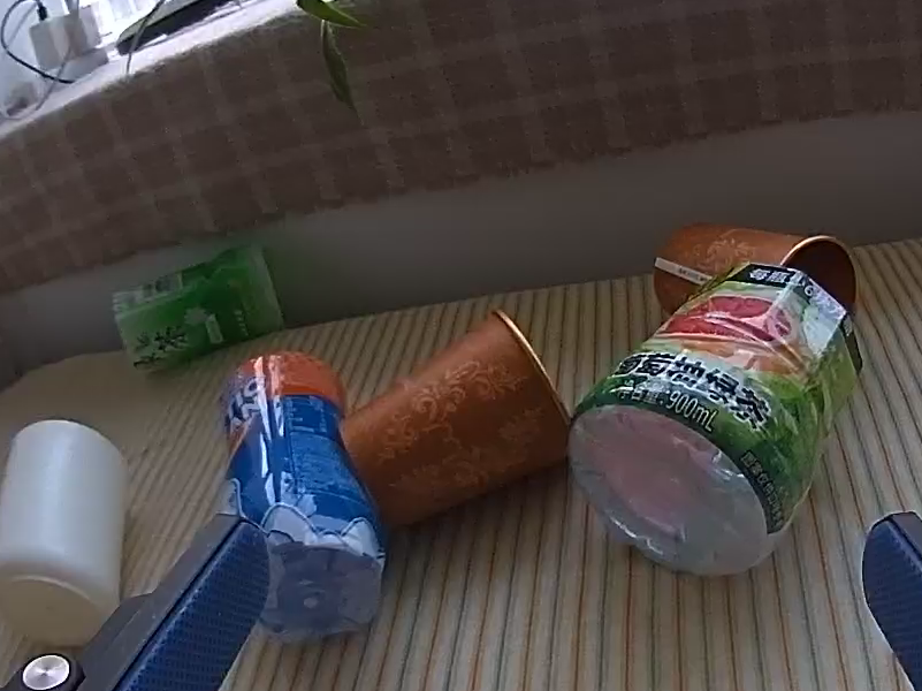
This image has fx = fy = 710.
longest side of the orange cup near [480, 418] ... 8.5cm
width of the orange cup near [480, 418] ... 5.8cm
